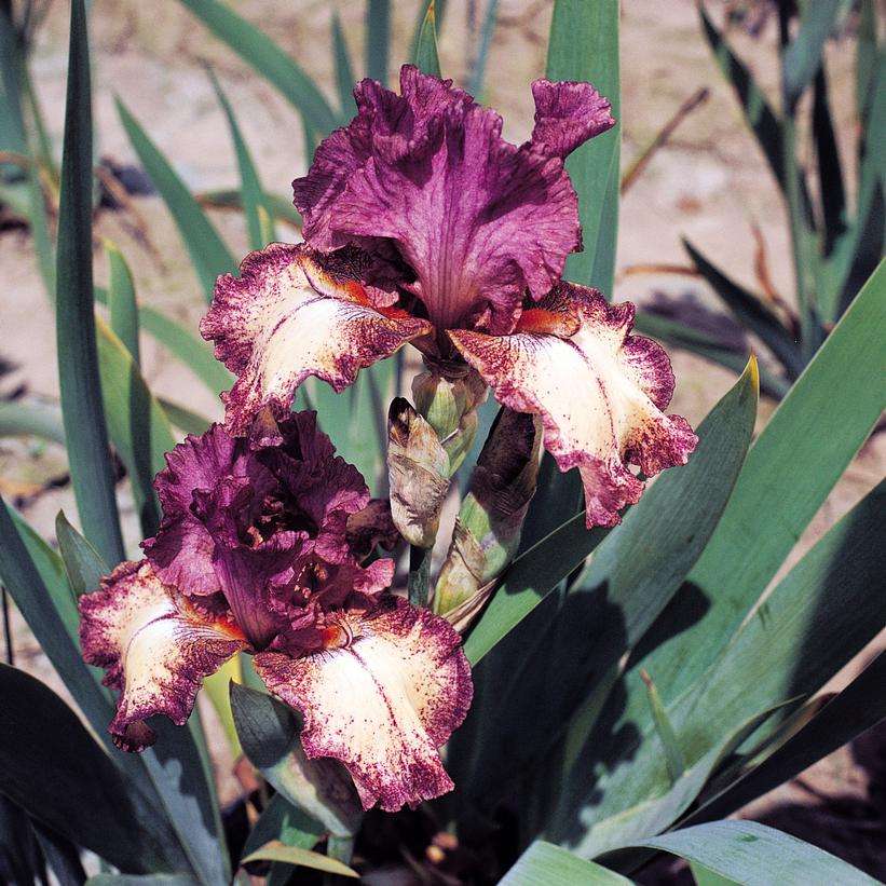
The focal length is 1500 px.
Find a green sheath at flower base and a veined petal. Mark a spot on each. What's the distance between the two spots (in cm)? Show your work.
Green sheath at flower base: at (490, 517), depth ≈ 43.4 cm
Veined petal: at (587, 393), depth ≈ 38.8 cm
Gap across the image ≈ 4.2 cm
Depth gap = 43.4 - 38.8 = 4.6 cm
Straight-line distance = √(gap across the image² + depth gap²) = √(4.2² + 4.6²) = 6.2 cm
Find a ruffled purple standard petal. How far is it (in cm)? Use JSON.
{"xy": [453, 194], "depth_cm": 39.1}
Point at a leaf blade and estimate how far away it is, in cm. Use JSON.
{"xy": [180, 206], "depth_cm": 64.7}
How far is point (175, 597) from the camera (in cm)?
43.8
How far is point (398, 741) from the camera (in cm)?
39.5
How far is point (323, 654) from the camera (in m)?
0.418
